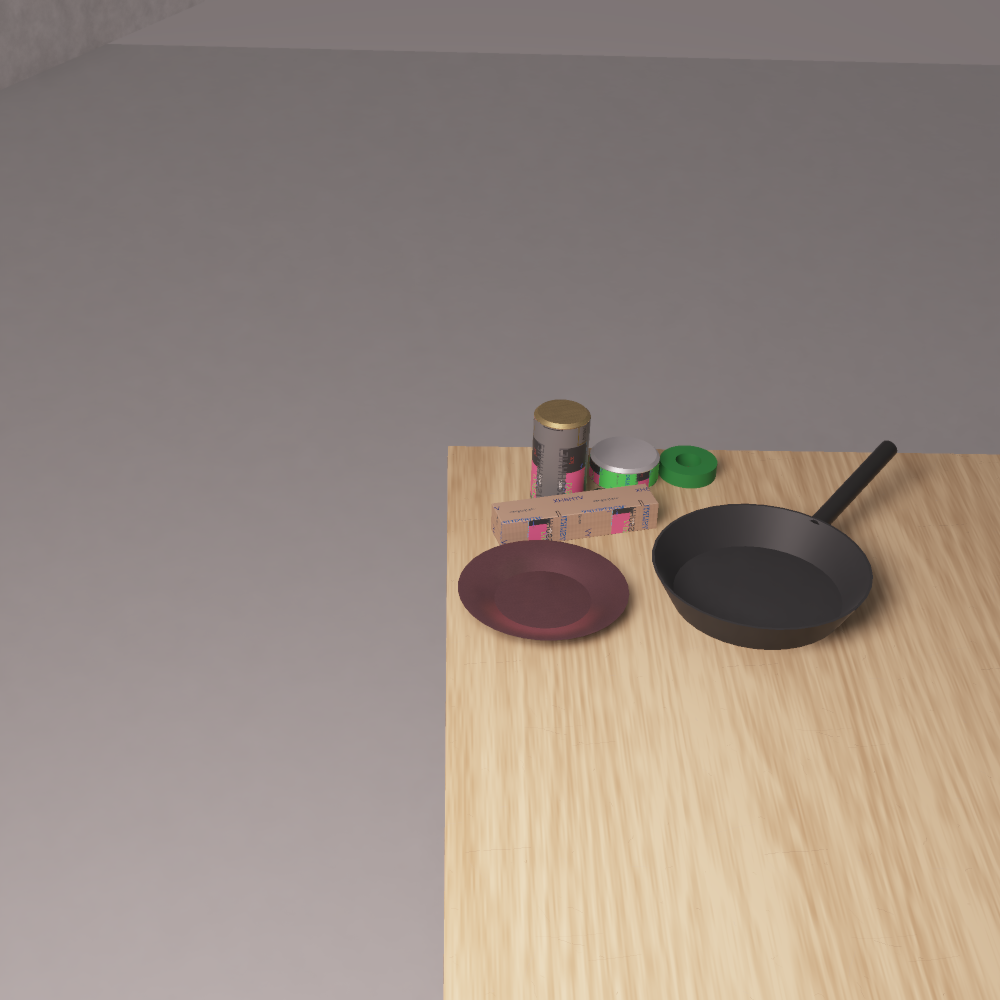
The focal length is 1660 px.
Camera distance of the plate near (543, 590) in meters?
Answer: Approximately 1.83 metres.
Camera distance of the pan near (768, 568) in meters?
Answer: Maybe 1.88 metres.
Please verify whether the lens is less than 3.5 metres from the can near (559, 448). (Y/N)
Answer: Y
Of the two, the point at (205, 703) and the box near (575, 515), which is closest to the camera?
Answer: Going with the box near (575, 515).
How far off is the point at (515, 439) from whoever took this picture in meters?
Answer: It's 3.77 metres away.
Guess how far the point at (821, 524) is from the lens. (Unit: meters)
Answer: It's roughly 1.89 metres from the lens.
